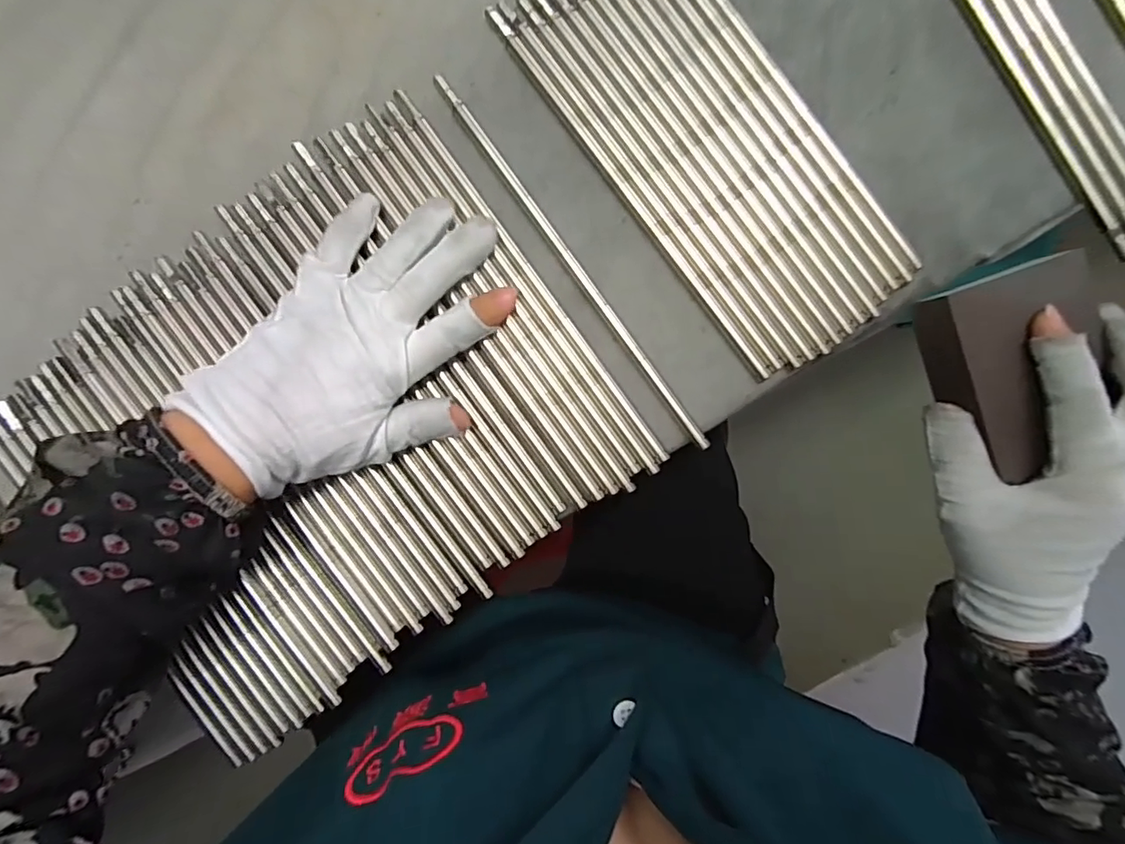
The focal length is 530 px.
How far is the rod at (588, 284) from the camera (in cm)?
27.7
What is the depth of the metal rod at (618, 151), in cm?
27.5
